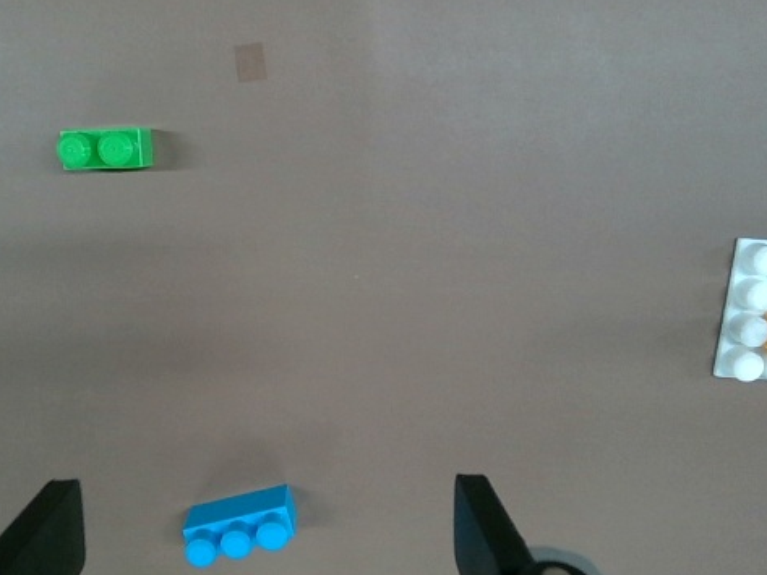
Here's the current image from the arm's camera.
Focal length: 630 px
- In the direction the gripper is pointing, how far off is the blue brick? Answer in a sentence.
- The fingertips would come level with the blue brick after a forward move of 0.368 m.
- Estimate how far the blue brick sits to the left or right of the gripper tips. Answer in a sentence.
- With respect to the gripper tips, the lateral displacement of the blue brick is 0.062 m left.
